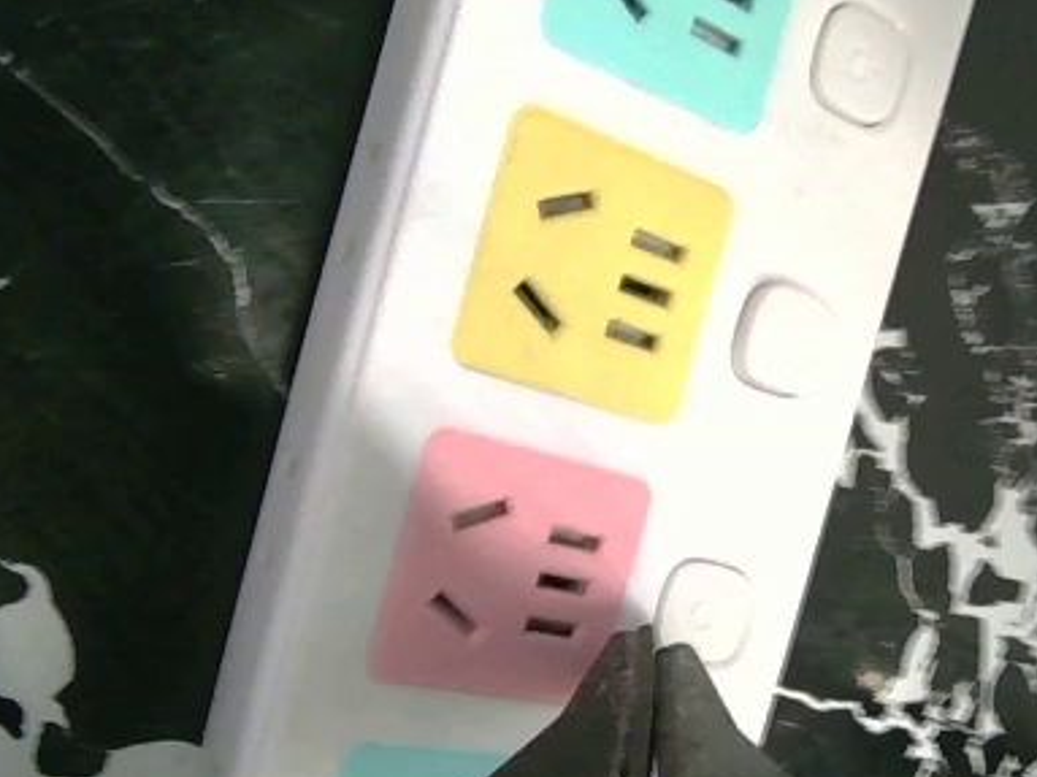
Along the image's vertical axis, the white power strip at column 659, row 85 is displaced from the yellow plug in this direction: up.
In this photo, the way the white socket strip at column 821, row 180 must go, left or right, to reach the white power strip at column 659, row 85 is left.
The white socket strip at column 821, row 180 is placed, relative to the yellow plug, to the right in this shot.
